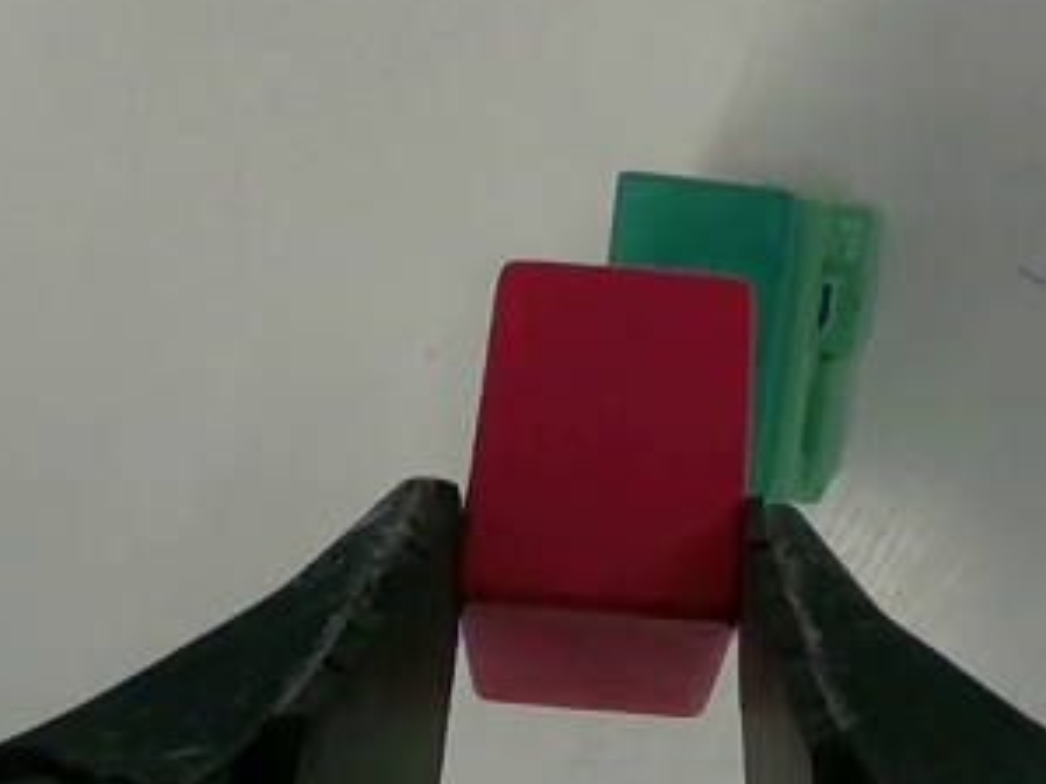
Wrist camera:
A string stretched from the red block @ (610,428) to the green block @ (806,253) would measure 0.102 m.
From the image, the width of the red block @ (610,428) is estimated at 0.029 m.
